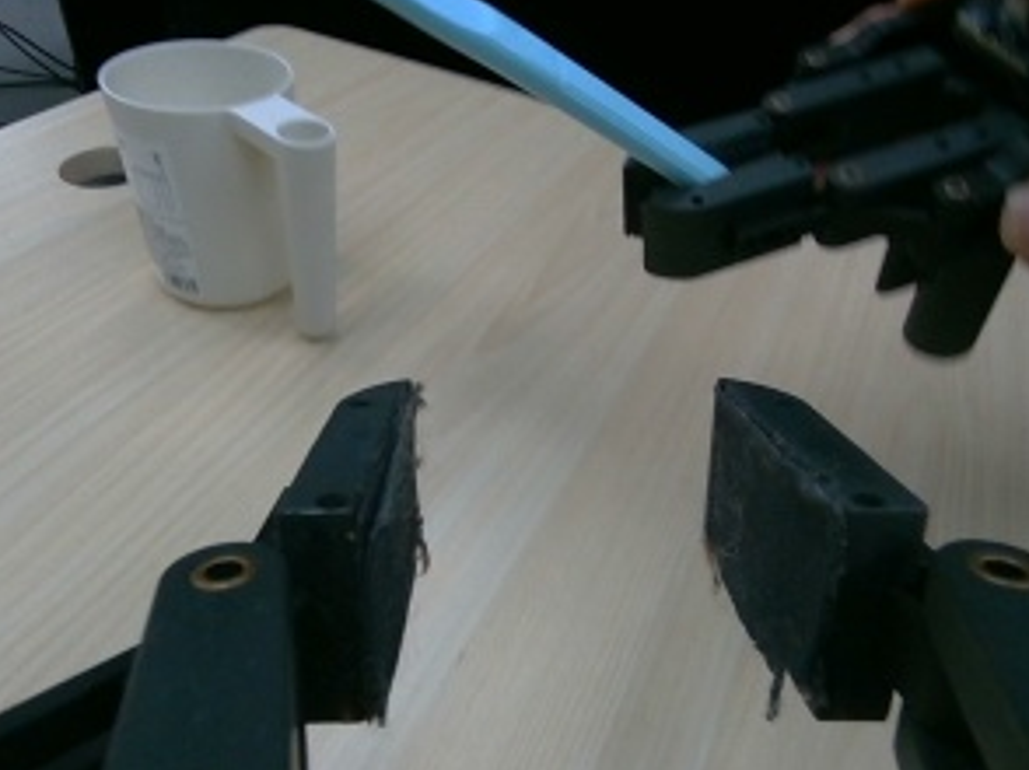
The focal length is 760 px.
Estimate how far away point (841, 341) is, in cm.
38.4
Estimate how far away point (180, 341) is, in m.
0.334
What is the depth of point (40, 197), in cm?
40.4
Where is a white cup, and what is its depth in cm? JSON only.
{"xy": [222, 145], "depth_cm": 29.1}
